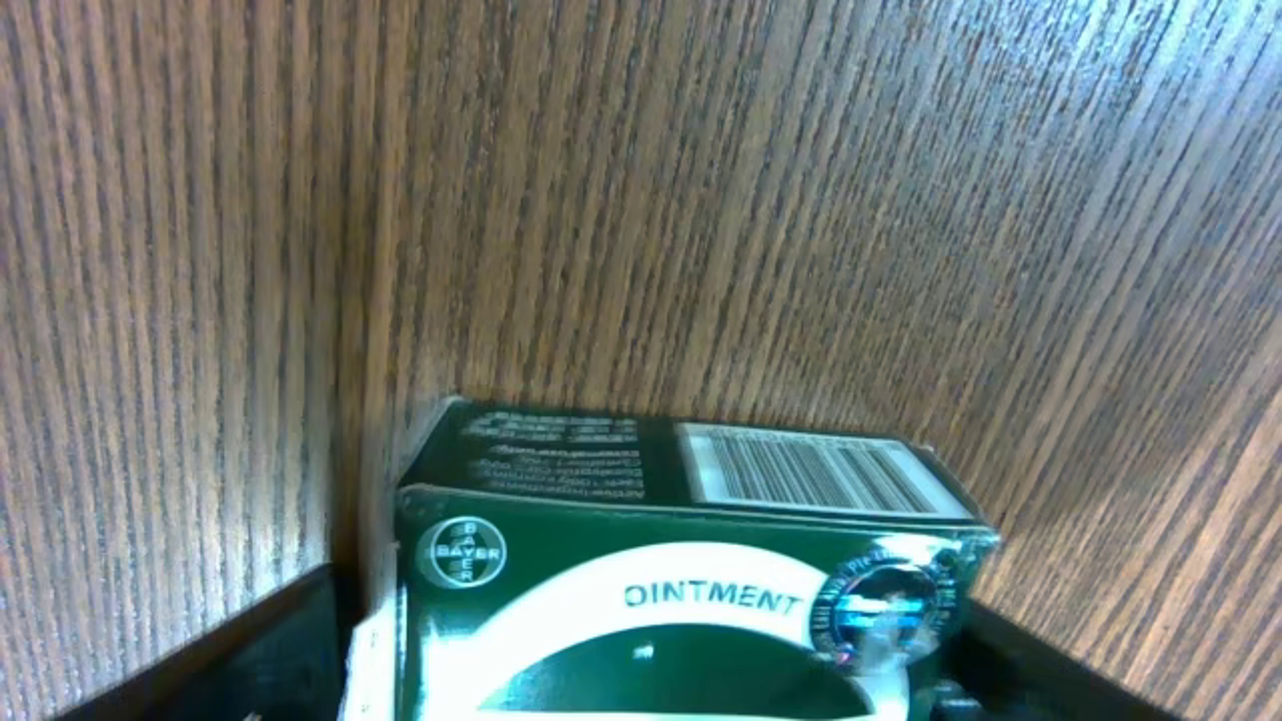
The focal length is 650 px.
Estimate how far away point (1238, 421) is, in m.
0.095
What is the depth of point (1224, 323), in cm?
9.0
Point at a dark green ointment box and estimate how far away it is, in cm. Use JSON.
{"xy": [666, 569], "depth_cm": 6.8}
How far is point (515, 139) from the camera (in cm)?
7.8
